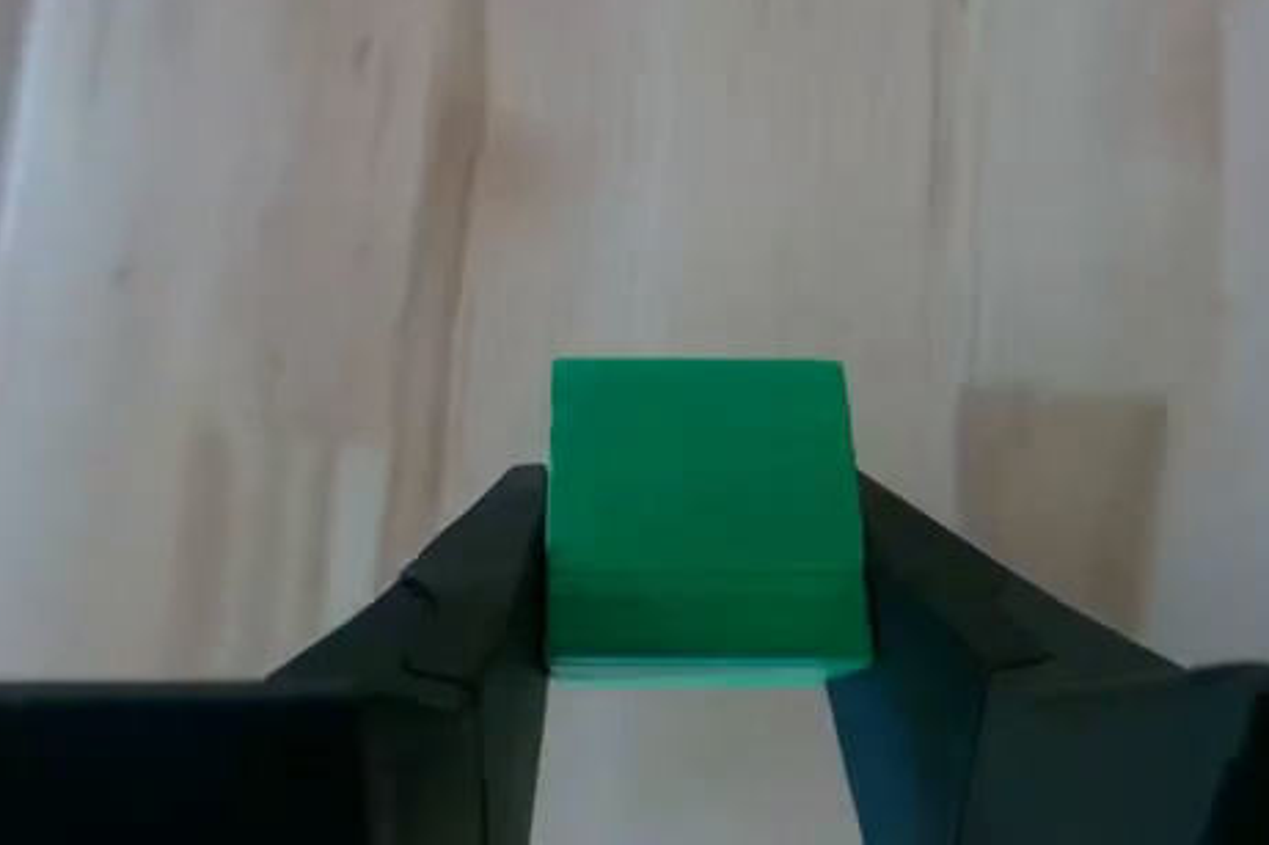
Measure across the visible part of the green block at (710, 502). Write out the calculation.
True span: about 2.9 cm
Endpoints: (710, 361), (710, 678)
Span in pixels = 678 - 361 = 317 px
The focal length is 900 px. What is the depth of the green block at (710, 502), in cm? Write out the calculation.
Depth = focal length * true span / span in pixels = 900 * 2.9 / 317 = 8.2 cm
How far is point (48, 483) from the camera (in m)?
0.165
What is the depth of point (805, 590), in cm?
7.8
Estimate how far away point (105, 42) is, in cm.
17.4
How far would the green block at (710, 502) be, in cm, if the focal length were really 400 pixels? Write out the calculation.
Depth = focal length * true span / span in pixels = 400 * 2.9 / 317 = 3.7 cm
